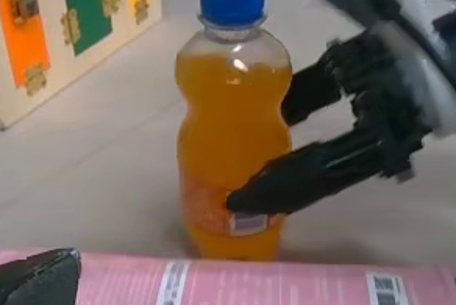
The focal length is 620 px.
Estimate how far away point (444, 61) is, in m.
0.257
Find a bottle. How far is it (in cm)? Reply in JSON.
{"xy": [235, 69], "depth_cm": 26.5}
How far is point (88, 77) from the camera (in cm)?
55.6
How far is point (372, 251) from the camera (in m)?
0.339
